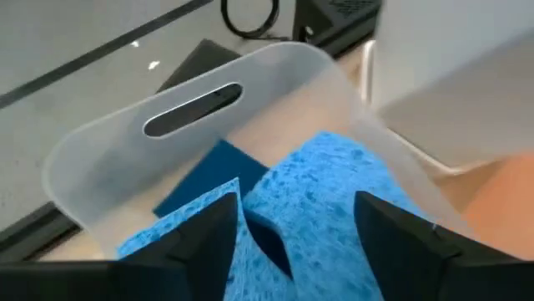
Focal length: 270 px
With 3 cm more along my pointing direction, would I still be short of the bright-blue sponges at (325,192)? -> no
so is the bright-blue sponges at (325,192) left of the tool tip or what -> no
